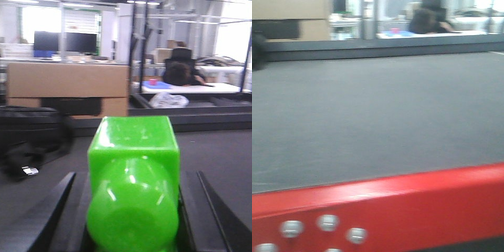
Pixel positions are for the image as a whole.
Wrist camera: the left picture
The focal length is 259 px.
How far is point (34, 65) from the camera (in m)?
0.93
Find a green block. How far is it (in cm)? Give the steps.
Location: (133, 174)
Edge pixels: (90, 184), (179, 184)
Size in the image = 179 - 90 = 89 px
Actual size: about 3.1 cm
Distance from the camera = focal length * actual size / size in the image = 259 * 3.1 / 89 = 9.0 cm
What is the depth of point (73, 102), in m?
0.99
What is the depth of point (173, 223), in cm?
8.2
